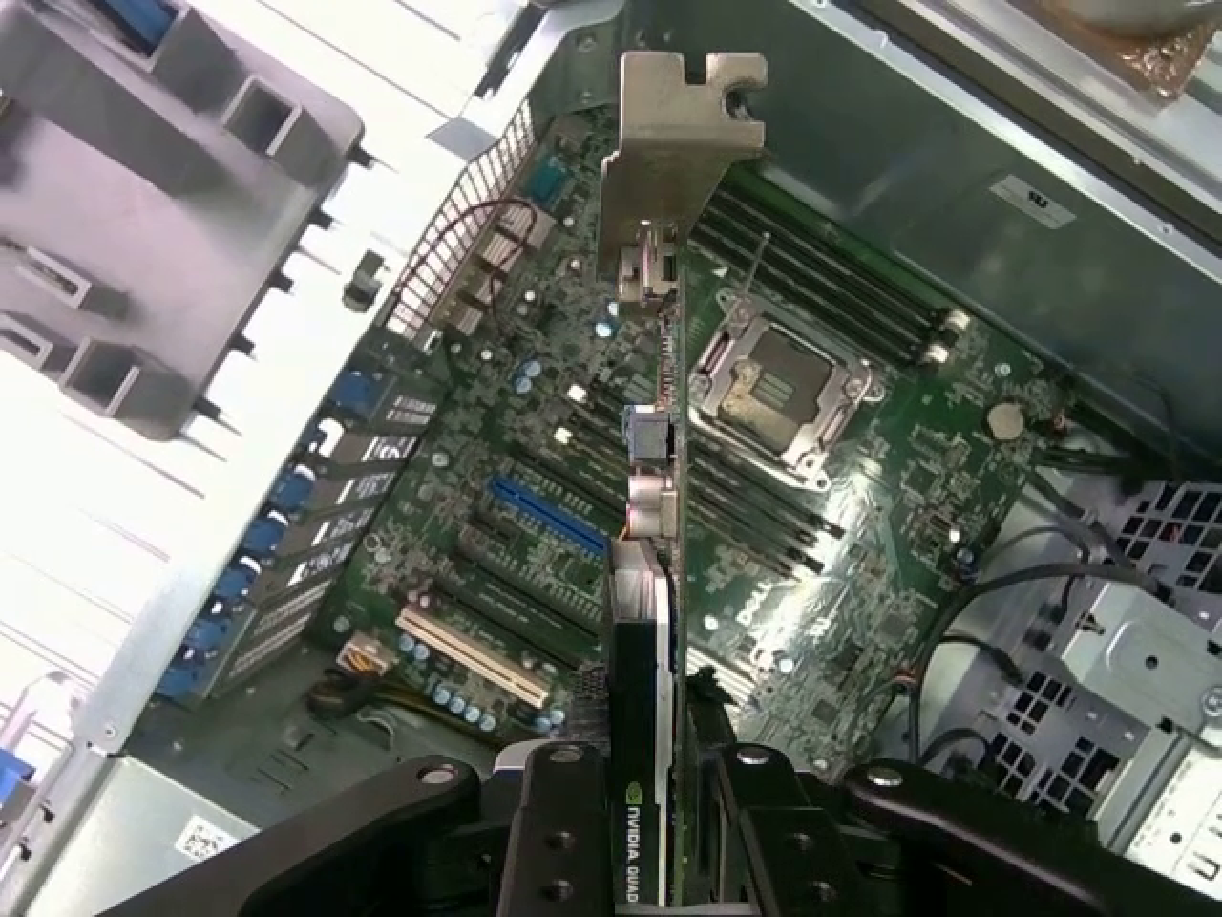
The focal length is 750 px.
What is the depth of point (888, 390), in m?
0.395
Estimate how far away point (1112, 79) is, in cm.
41.3
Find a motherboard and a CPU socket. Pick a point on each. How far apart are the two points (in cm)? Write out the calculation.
Motherboard: pixel (871, 421), depth ≈ 39.5 cm
CPU socket: pixel (774, 396), depth ≈ 39.2 cm
Difference in the image plane ≈ 5.4 cm
Depth difference = 39.5 - 39.2 = 0.3 cm
Total distance = √(difference in the image plane² + depth difference²) = √(5.4² + 0.3²) = 5.4 cm
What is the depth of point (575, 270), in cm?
38.8
